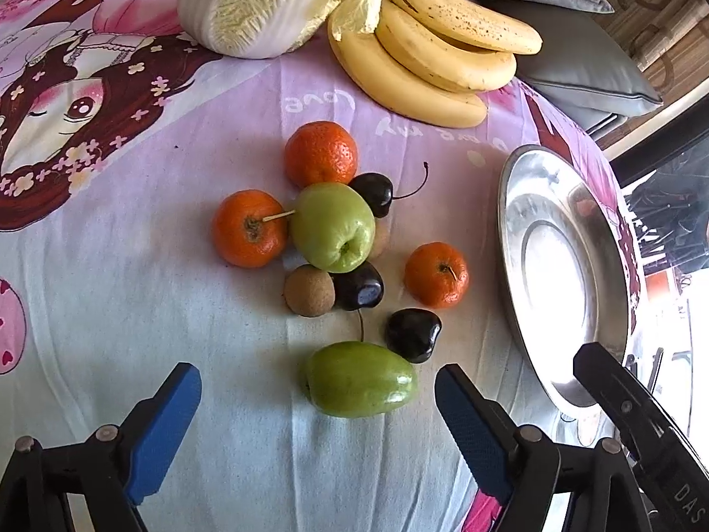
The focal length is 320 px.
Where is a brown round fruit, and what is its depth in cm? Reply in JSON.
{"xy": [310, 289], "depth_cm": 14.4}
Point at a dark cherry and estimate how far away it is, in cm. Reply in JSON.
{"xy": [411, 332], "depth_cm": 15.2}
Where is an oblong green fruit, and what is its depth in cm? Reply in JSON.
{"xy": [353, 379], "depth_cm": 12.9}
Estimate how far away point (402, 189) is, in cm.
19.4
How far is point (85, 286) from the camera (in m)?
0.13
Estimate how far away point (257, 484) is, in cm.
12.7
